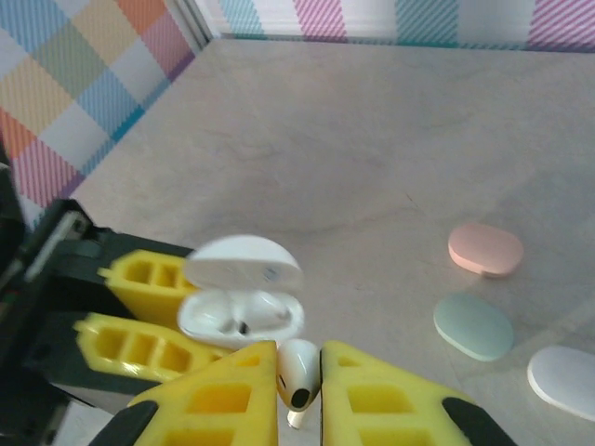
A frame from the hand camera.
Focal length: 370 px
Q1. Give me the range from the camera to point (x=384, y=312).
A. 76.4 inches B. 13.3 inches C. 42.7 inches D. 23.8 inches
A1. B. 13.3 inches

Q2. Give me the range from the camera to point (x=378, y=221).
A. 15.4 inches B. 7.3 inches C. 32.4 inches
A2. A. 15.4 inches

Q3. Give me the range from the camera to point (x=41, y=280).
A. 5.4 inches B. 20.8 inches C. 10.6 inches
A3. A. 5.4 inches

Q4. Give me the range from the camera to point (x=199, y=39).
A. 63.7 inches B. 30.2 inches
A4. B. 30.2 inches

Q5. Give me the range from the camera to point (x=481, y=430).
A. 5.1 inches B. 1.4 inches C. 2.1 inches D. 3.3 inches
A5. C. 2.1 inches

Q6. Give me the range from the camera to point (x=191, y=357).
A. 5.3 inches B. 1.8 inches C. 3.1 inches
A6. A. 5.3 inches

